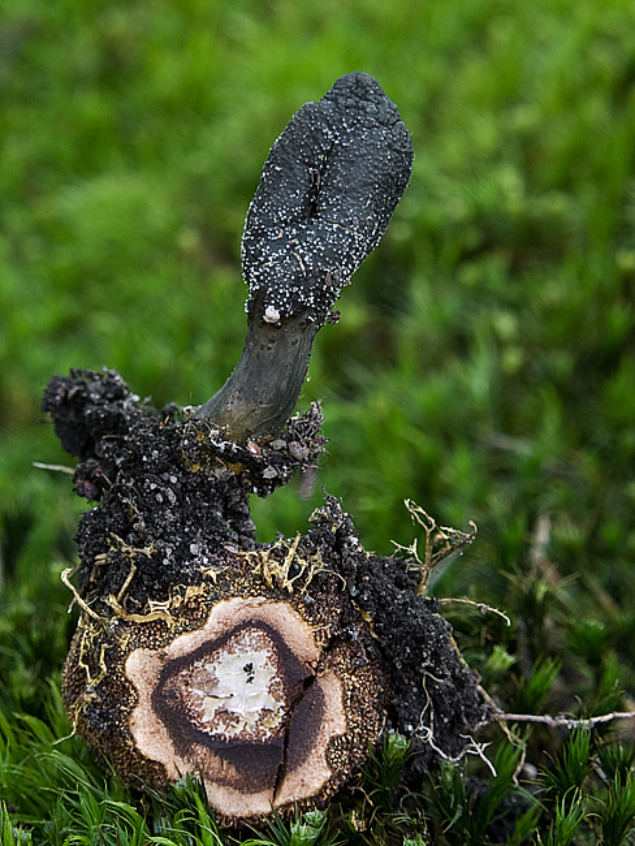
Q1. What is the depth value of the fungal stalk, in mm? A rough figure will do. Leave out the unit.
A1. 97

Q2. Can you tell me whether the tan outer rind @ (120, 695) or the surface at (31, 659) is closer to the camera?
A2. tan outer rind @ (120, 695)

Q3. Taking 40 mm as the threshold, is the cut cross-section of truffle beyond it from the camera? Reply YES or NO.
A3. YES

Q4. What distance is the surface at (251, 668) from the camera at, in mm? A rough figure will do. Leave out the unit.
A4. 97

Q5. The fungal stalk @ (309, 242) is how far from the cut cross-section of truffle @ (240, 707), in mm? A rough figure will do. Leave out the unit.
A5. 36

